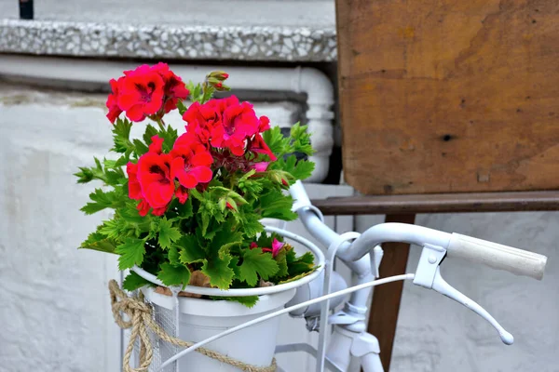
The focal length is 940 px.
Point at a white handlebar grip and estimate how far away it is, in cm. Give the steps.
Location: (497, 256)
Opposite edges: (449, 243), (544, 268)
Span in the image = √((544 − 449)² + (268 − 243)²) = 98 px
Real span ≈ 11.3 cm
Distance = focal length × real span ÷ span in the image = 940 × 11.3 ÷ 98 = 108.4 cm
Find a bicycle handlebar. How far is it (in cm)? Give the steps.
Location: (424, 237)
Opposite edges: (295, 209), (543, 265)
Span in the image = √((543 − 295)² + (265 − 209)²) = 254 px
Real span ≈ 30.0 cm
Distance = focal length × real span ÷ span in the image = 940 × 30.0 ÷ 254 = 111.0 cm
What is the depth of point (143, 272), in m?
1.163
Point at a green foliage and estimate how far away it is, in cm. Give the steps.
Location: (203, 211)
Opposite edges: (84, 205), (294, 213)
Span in the image = √((294 − 84)² + (213 − 205)²) = 210 px
Real span ≈ 26.3 cm
Distance = focal length × real span ÷ span in the image = 940 × 26.3 ÷ 210 = 117.7 cm
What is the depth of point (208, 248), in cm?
116.2
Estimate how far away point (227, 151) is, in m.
1.142
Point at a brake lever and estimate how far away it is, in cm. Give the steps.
Location: (445, 289)
Opposite edges: (419, 258), (511, 343)
Span in the image = √((511 − 419)² + (343 − 258)²) = 125 px
Real span ≈ 15.0 cm
Distance = focal length × real span ÷ span in the image = 940 × 15.0 ÷ 125 = 112.8 cm
